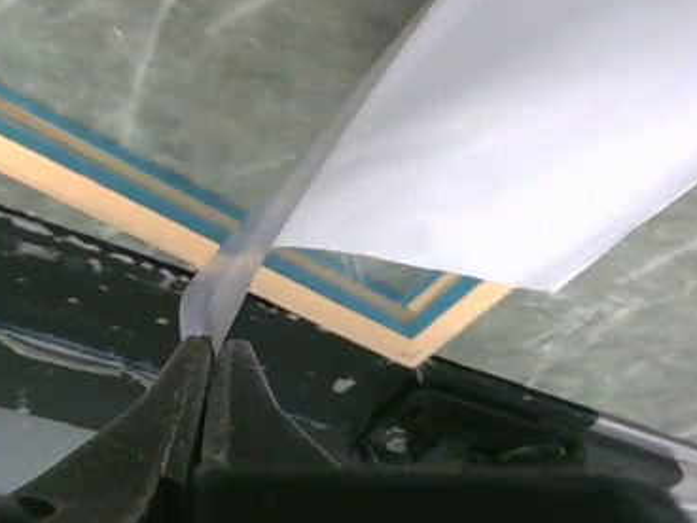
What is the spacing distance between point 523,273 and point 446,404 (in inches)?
3.70

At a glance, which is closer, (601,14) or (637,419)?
(601,14)

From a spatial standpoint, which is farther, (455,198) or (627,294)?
(627,294)

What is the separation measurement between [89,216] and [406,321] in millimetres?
147

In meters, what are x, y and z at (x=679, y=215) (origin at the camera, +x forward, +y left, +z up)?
(0.373, -0.141, 0.020)

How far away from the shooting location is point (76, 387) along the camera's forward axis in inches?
15.07

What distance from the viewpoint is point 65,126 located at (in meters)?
0.288

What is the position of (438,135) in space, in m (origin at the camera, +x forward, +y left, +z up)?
(0.313, -0.033, 0.047)

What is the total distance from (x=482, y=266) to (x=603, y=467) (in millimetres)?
178

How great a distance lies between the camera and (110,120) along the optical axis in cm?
29.4

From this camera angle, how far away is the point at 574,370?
439 mm

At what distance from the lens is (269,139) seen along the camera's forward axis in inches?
12.24

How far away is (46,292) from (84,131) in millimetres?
87

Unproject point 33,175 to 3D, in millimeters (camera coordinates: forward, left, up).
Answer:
(281, 112, 31)

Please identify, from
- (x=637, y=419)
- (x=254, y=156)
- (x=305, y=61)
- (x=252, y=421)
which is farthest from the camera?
(x=637, y=419)

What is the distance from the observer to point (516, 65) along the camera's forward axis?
0.300m

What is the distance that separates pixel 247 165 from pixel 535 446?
0.231 m

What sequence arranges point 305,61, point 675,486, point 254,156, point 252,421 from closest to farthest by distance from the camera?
point 252,421
point 305,61
point 254,156
point 675,486

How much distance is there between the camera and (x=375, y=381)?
421 millimetres

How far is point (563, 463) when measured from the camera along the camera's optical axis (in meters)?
0.442

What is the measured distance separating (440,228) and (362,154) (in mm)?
53

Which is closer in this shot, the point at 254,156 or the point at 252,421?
the point at 252,421

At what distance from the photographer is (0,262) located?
330 mm
